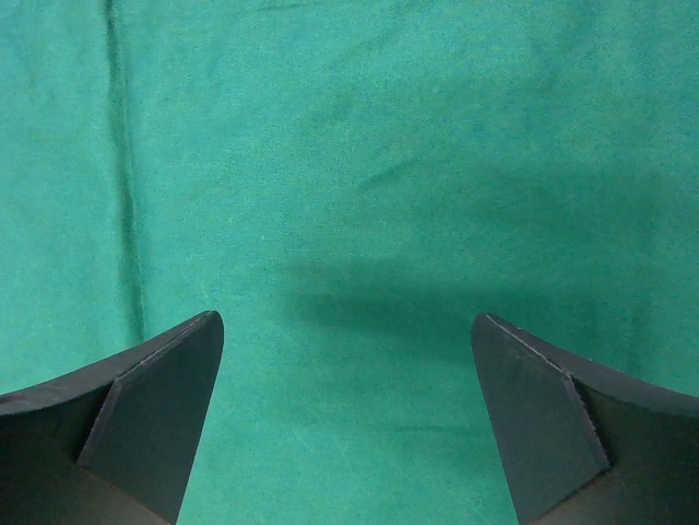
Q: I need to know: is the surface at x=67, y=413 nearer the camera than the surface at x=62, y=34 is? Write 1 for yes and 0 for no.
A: 1
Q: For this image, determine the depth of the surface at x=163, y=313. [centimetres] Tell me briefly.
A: 21.3cm or so.
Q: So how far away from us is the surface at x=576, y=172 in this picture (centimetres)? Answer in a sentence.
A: Its depth is about 16.2cm.
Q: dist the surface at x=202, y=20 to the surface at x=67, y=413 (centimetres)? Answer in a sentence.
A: That's roughly 17.1cm.
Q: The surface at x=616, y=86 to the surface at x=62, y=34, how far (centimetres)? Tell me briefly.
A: roughly 23.7cm
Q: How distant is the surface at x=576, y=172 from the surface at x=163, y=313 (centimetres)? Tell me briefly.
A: 19.5cm
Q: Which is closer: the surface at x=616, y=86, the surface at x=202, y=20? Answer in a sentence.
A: The surface at x=616, y=86 is closer to the camera.
